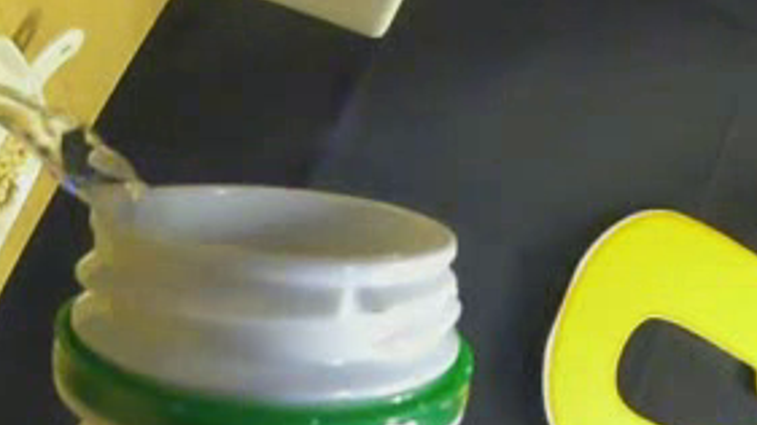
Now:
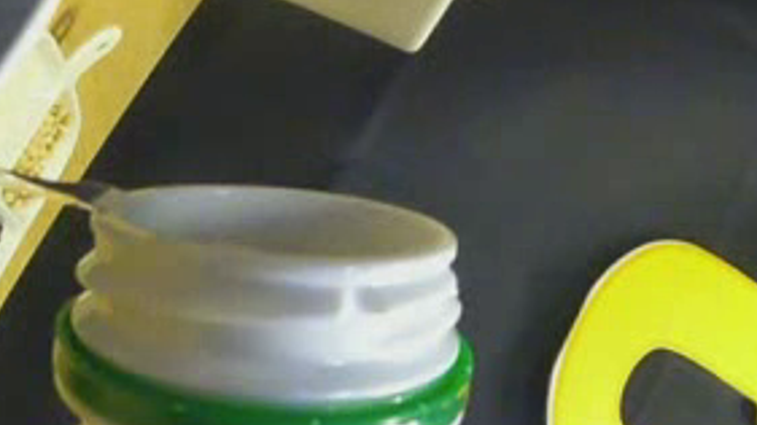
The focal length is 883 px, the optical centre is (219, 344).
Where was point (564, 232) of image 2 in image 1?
[547, 208]
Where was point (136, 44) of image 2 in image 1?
[102, 45]
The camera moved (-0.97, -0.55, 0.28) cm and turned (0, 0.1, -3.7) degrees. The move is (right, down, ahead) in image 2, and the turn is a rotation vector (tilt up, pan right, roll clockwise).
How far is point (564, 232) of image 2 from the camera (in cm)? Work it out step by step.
Match in image 1: (547, 208)
Lens distortion: too large to triangulate
Estimated depth ≈ 77.1 cm
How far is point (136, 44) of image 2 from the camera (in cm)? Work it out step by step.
Match in image 1: (102, 45)
Lens distortion: too large to triangulate
Estimated depth ≈ 54.2 cm
